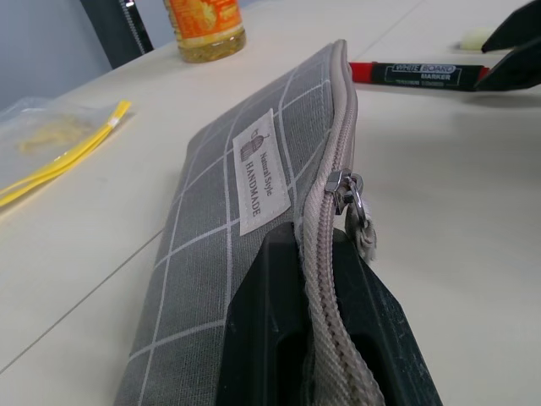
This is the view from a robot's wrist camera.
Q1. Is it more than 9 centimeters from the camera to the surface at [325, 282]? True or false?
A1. False.

